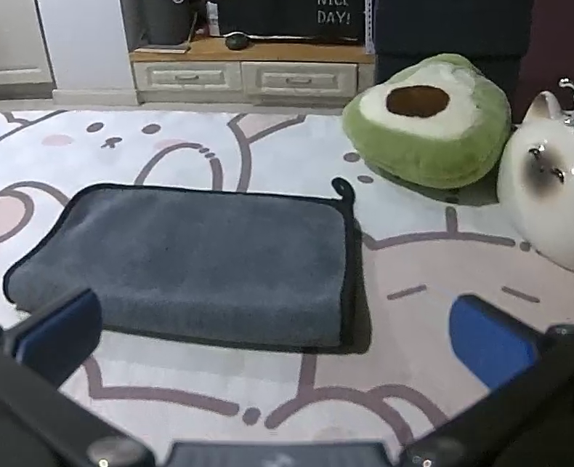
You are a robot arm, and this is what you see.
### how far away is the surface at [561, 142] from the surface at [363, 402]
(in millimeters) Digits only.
282

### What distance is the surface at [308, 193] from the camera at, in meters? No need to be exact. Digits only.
0.56

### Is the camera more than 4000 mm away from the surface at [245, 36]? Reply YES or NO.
NO.

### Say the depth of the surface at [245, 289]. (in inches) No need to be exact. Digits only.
17

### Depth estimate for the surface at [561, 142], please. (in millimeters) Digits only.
435

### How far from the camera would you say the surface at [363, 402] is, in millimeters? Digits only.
370

